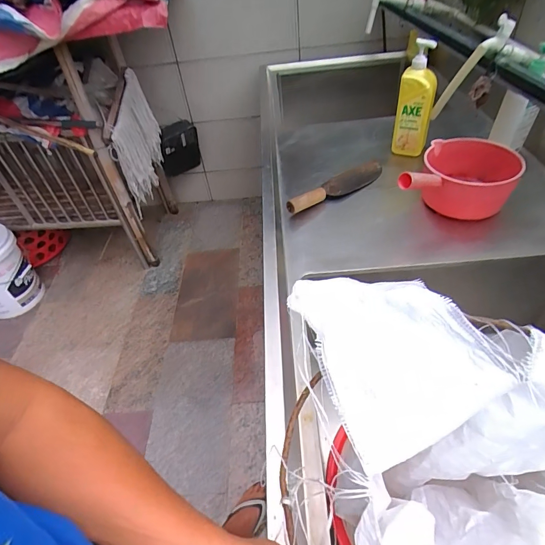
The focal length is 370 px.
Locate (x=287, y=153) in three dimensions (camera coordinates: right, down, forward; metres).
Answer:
(0.046, -0.379, 1.172)

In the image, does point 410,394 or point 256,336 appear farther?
point 256,336

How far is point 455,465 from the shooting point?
454mm

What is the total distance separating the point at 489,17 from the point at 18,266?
2133mm

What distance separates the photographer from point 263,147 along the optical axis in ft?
3.941

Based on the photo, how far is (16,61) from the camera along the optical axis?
104.7 centimetres

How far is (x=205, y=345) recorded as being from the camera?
1.585 metres

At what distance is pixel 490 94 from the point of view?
928mm

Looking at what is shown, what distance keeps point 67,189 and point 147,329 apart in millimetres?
818

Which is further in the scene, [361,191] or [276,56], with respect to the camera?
[276,56]

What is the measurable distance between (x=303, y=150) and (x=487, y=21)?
73.9 cm

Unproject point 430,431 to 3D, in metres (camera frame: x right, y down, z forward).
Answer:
(0.167, 0.168, 0.391)

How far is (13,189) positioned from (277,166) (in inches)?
54.34

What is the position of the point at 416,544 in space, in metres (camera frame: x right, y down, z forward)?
(0.141, 0.268, 0.365)

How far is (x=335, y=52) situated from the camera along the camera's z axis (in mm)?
1726

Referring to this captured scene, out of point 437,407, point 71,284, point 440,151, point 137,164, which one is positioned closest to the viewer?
point 437,407

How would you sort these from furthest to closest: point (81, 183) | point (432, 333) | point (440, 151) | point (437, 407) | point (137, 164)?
point (81, 183), point (137, 164), point (440, 151), point (432, 333), point (437, 407)

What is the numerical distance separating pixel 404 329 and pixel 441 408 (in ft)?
0.323

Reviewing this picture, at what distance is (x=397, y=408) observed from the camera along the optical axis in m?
0.405

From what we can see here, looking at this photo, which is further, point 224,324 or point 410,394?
point 224,324

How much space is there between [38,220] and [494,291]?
1.905 meters

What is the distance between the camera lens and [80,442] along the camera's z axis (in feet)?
1.076

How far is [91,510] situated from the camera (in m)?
0.323
